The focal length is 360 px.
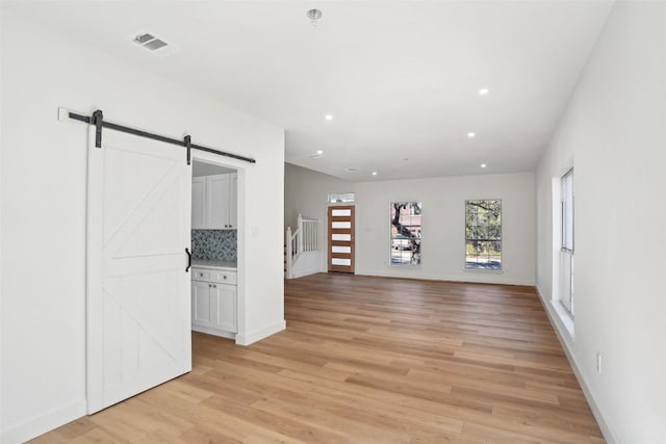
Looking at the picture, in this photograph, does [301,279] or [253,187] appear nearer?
[253,187]

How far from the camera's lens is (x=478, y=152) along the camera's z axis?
629 cm

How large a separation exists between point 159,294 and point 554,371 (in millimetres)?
3695

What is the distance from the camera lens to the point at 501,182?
29.0 ft

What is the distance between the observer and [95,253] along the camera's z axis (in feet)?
8.87

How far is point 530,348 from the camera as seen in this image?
13.4 feet

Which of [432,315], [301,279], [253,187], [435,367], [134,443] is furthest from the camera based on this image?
[301,279]

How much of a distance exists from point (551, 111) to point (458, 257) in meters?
5.62

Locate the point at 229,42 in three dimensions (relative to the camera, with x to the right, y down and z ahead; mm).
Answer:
(-740, -1286, 2598)

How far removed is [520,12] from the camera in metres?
2.23

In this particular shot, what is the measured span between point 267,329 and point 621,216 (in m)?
3.74

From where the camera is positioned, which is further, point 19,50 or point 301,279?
point 301,279

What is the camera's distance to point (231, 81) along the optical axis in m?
3.30

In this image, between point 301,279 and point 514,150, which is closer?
point 514,150

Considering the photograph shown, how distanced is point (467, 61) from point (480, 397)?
269cm

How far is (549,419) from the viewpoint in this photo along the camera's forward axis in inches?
101

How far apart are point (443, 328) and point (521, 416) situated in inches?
92.3

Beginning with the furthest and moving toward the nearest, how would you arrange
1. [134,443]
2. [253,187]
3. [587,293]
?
[253,187] > [587,293] > [134,443]

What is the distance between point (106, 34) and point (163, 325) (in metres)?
2.33

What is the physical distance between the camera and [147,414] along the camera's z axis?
8.76 feet

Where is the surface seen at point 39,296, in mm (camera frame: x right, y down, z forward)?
(-1937, 494, 2396)

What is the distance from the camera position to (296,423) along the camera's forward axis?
8.32 feet

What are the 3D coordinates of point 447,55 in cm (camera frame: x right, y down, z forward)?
(88, -127, 278)
